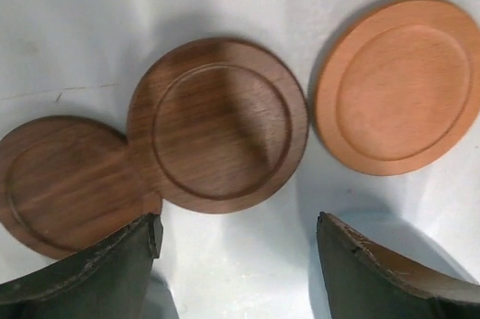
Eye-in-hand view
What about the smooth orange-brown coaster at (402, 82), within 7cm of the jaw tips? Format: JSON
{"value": false}
